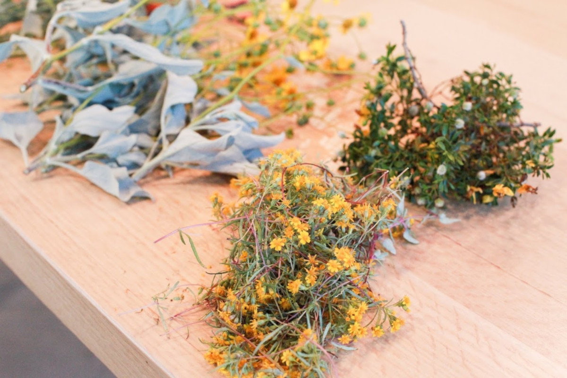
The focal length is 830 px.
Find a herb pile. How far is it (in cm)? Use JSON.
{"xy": [447, 135], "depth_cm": 65.5}
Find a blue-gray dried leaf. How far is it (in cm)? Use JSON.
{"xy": [148, 54], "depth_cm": 70.3}
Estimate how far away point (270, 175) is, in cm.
59.5
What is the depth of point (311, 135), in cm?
75.8
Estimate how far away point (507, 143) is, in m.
0.677
